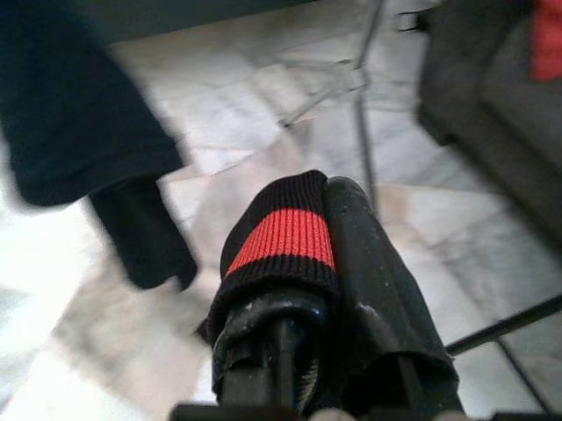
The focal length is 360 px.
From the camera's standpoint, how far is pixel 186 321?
2.346ft

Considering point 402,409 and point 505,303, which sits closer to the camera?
point 402,409

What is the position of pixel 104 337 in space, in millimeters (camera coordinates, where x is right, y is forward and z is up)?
(-346, 696, -259)

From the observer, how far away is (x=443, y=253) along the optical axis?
2.718 feet

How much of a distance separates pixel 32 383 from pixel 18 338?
0.325ft

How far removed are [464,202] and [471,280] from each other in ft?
0.685

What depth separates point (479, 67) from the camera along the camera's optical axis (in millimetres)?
790

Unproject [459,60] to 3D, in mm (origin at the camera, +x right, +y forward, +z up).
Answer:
(419, 820, 339)

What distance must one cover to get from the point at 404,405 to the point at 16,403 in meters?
0.820

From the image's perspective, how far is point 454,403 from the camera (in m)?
0.065

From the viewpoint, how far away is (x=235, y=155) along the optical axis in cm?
96.0

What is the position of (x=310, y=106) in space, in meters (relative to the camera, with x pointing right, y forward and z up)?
(0.092, 1.057, 0.296)

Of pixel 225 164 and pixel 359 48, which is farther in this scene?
pixel 225 164

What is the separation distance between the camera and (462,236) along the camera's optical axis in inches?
33.58

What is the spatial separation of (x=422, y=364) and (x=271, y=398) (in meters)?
0.031

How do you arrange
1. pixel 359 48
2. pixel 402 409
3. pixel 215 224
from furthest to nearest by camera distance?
pixel 215 224, pixel 359 48, pixel 402 409

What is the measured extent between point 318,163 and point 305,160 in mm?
36

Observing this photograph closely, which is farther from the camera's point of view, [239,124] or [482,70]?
[239,124]

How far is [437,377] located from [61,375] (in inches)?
30.90

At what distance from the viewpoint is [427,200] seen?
2.960ft

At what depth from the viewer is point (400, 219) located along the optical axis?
2.858 ft

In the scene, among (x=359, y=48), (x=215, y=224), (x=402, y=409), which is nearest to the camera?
(x=402, y=409)

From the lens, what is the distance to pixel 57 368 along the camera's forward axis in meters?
0.665
